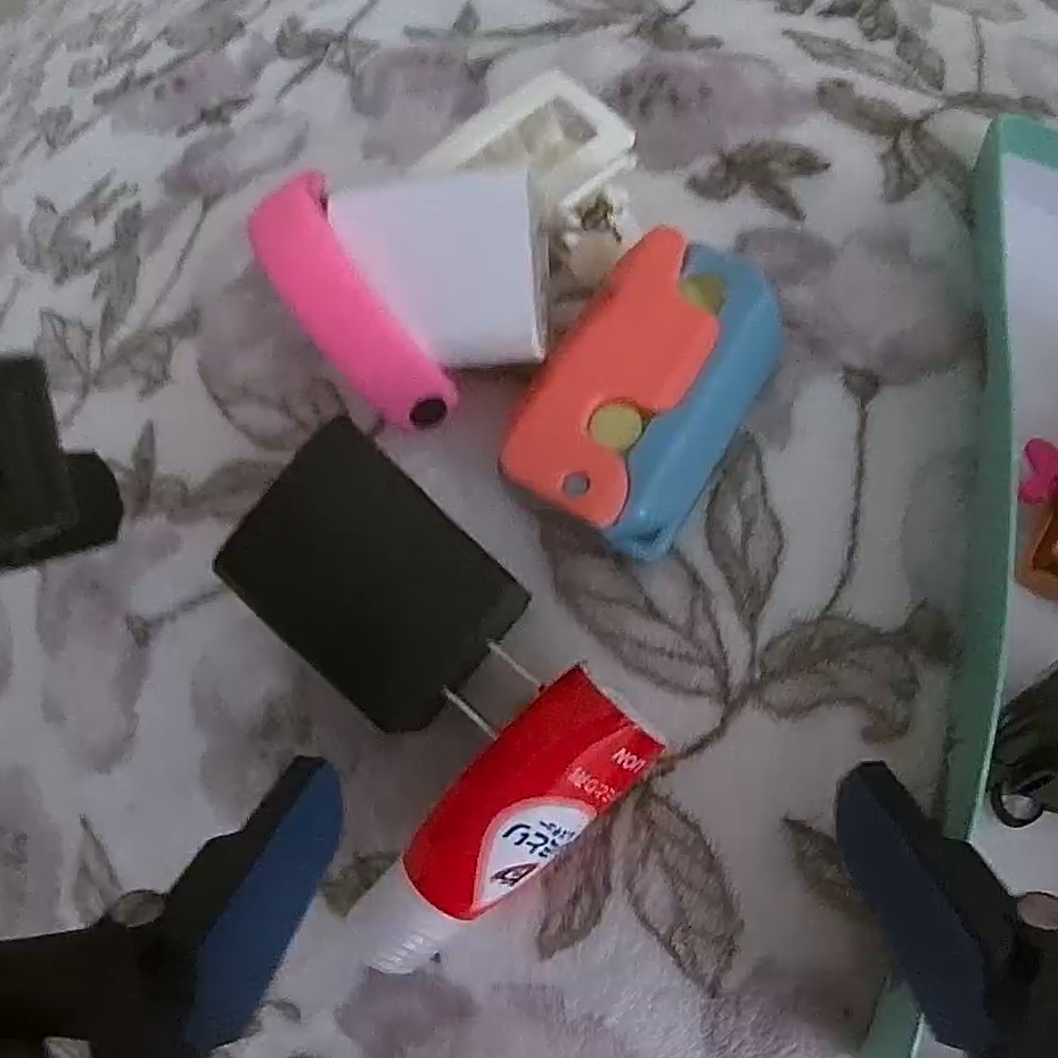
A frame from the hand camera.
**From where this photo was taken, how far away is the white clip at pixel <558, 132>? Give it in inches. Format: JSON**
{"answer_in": 5.9}

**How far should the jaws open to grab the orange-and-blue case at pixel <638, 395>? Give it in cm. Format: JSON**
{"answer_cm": 4.0}

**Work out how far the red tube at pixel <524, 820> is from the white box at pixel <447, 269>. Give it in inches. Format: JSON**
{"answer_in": 4.0}

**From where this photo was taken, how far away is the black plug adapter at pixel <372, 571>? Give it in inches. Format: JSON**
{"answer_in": 4.9}

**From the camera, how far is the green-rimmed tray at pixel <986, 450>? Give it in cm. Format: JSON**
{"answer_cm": 12.9}

